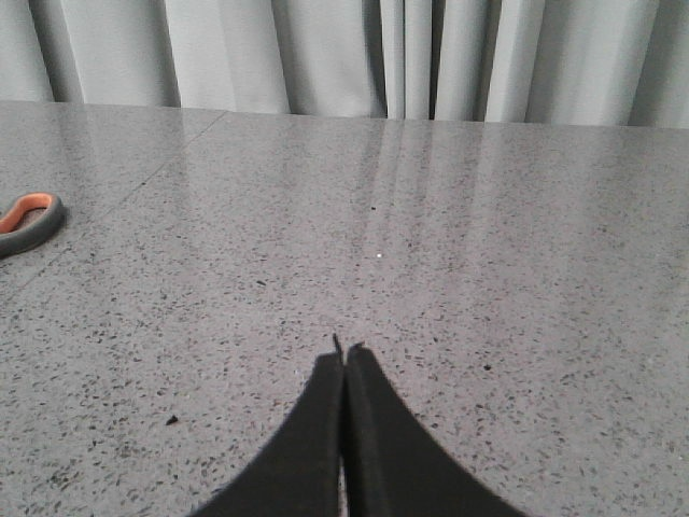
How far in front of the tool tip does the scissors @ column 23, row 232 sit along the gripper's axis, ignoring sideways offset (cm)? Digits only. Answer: 20.4
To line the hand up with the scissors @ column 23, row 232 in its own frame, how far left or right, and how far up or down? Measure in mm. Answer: 191 to the left / 32 down
